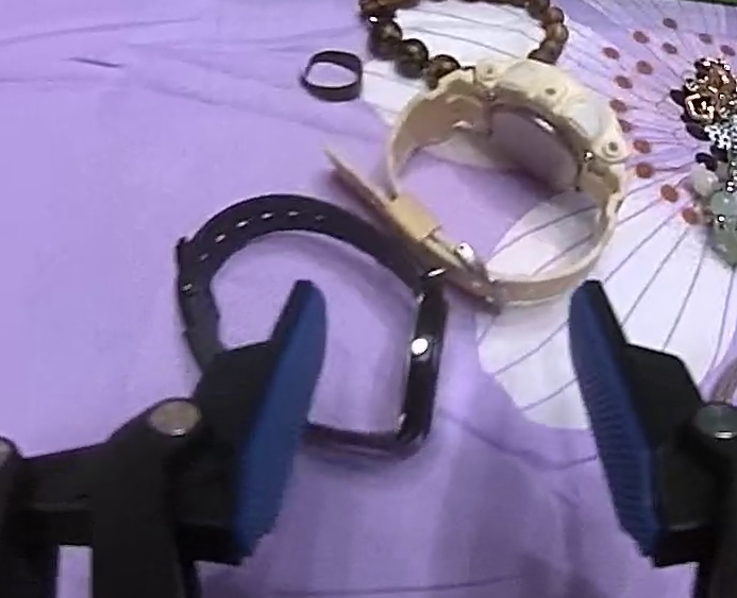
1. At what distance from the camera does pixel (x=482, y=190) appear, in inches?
7 inches.
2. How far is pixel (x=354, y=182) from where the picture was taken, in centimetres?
18 centimetres.
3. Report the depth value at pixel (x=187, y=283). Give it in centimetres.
I'd estimate 16 centimetres.
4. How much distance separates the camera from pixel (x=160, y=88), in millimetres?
About 195 millimetres from the camera.
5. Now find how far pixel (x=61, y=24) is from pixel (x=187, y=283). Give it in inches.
It's about 5 inches.
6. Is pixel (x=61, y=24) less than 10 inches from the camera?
Yes
